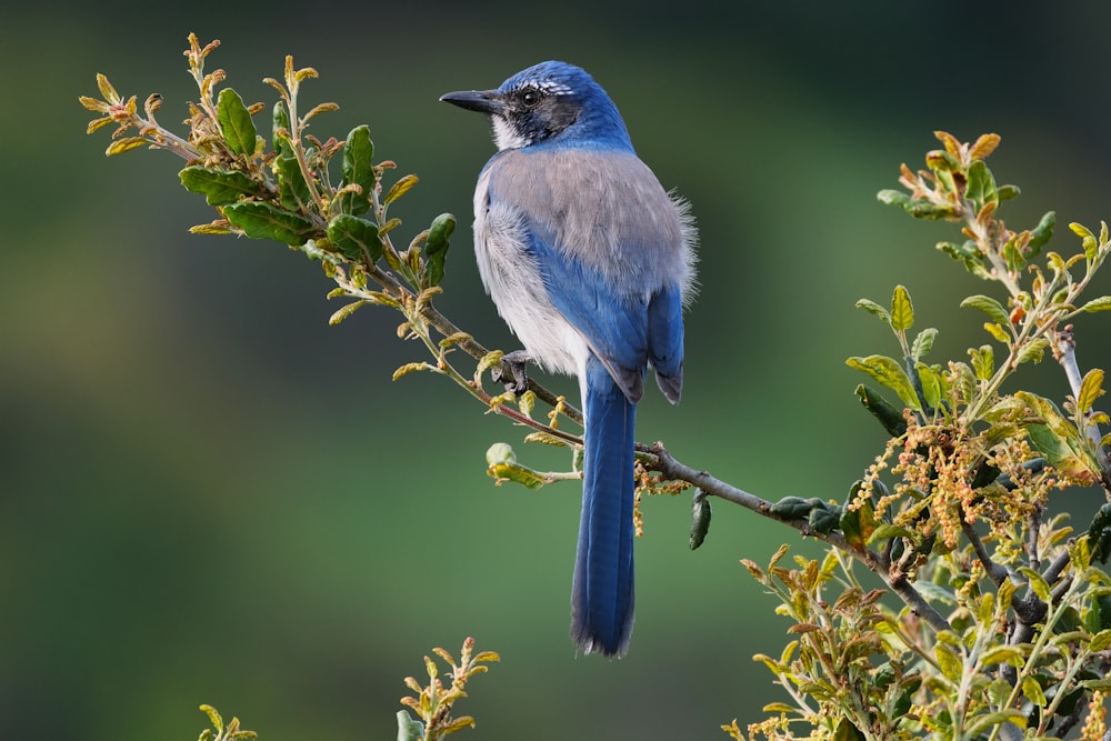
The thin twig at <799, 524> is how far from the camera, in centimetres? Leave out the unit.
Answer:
89.3
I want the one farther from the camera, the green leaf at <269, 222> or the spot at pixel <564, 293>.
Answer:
spot at pixel <564, 293>
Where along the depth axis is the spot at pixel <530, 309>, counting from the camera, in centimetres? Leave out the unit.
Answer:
126.0
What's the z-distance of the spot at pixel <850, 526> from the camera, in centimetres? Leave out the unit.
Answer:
87.4
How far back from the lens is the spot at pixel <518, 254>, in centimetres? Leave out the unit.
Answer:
126.7
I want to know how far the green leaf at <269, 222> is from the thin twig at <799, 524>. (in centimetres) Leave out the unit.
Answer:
28.8
